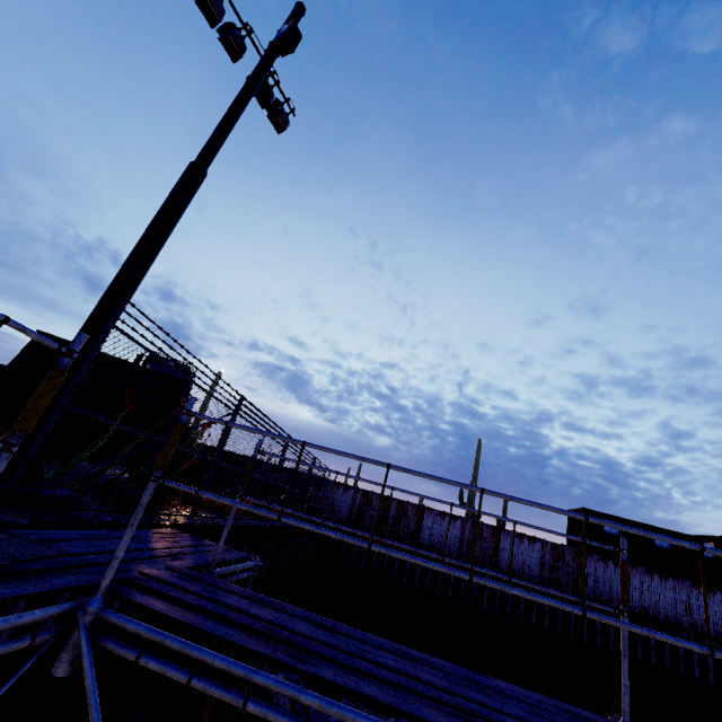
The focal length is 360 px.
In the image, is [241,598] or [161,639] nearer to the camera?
[161,639]

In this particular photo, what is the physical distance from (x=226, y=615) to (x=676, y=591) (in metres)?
23.4

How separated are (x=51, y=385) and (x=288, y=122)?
30.9 ft

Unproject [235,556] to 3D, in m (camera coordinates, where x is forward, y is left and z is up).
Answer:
(4.77, 1.66, -2.59)

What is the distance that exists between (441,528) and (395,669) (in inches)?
725

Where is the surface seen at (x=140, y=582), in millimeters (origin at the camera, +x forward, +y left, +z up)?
(2758, 1685, -1693)

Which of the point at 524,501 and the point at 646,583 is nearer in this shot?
the point at 524,501

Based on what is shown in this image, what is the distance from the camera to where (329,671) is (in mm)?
2215

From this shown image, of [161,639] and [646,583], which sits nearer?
[161,639]

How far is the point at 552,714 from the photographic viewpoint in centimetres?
260

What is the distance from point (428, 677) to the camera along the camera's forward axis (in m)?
2.59

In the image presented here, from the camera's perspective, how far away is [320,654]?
2449 mm

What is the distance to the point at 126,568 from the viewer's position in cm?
301

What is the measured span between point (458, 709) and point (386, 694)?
1.70 feet

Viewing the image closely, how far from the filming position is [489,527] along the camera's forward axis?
1900 centimetres

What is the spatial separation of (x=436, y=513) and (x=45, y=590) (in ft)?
64.4

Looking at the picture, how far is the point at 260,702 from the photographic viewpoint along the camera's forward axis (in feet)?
6.55

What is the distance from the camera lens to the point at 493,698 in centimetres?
257

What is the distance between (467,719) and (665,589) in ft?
72.9

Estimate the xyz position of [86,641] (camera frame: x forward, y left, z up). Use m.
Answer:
(2.15, 1.64, -1.67)

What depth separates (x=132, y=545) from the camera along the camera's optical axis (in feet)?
12.4

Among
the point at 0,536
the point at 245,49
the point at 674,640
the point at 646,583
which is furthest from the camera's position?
the point at 646,583

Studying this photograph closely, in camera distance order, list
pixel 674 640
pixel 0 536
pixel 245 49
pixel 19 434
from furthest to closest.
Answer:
pixel 245 49
pixel 0 536
pixel 674 640
pixel 19 434
